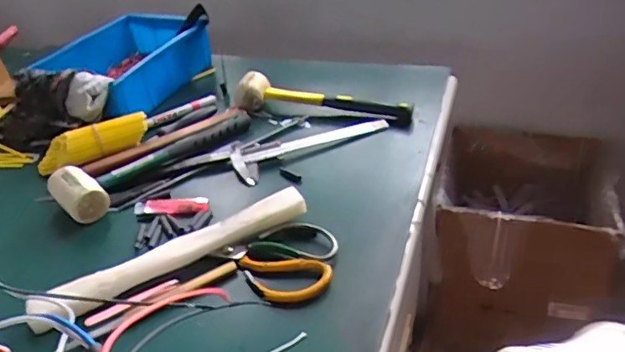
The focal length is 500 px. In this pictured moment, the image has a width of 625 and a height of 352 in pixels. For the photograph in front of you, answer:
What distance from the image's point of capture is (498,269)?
1.041 m

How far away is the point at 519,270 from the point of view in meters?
1.039

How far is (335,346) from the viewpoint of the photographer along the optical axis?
1.521ft

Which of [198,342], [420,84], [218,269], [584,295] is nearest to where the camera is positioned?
[198,342]

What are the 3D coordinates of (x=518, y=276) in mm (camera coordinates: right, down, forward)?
(427, 208, 1047)

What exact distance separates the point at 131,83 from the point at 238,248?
40.9 cm

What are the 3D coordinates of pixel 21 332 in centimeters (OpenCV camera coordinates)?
(-28.3, 15.2, 48.9)

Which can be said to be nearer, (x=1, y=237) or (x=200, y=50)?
(x=1, y=237)

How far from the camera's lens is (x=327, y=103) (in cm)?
79.9

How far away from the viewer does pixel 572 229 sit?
3.350 feet

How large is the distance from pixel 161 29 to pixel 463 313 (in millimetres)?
920

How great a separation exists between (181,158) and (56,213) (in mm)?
171

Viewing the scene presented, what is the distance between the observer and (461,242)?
3.686 ft

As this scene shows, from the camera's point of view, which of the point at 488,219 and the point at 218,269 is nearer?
the point at 218,269

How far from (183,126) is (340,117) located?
9.85 inches

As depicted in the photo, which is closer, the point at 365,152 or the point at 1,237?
the point at 1,237

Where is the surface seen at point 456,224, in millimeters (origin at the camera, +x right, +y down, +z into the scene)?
(316, 106, 1108)

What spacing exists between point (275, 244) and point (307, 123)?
0.926 feet

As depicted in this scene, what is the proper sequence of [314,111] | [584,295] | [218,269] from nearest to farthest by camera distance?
[218,269], [314,111], [584,295]

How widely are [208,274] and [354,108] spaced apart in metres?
0.374

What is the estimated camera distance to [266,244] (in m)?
0.556

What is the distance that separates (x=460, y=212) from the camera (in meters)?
1.083

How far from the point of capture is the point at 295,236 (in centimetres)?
57.7
